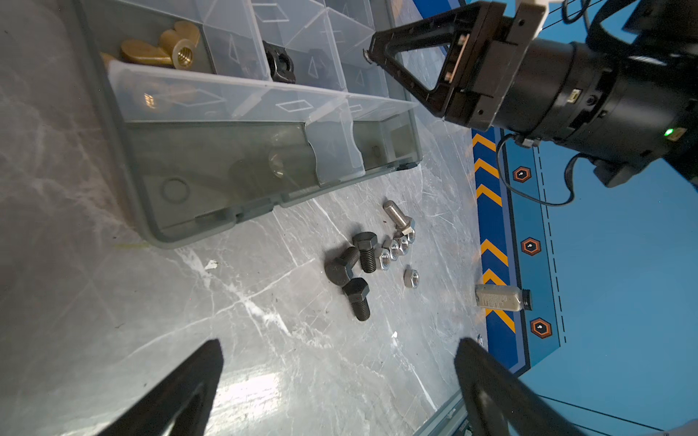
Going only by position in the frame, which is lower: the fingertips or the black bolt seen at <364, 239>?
the fingertips
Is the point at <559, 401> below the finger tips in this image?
yes
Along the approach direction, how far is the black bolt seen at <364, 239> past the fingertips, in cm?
around 16.2 centimeters
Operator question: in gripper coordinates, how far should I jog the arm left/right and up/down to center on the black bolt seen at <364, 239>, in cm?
2.9 centimeters to the right, then 5.4 centimeters down
